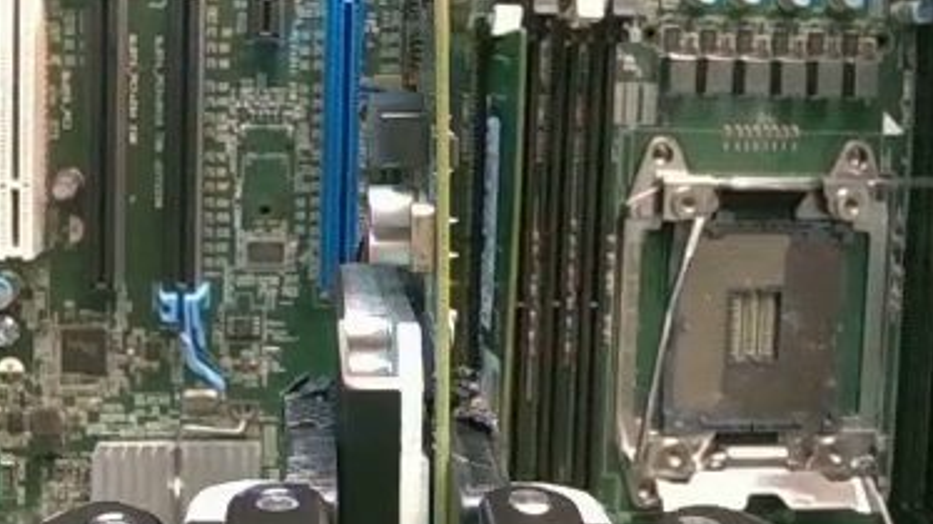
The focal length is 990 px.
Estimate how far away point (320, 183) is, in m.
0.260
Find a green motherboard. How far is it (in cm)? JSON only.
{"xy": [240, 185], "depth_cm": 26.0}
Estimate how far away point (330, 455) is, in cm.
13.0
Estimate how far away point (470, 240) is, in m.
0.264
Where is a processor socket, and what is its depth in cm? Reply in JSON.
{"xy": [764, 323], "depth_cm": 27.2}
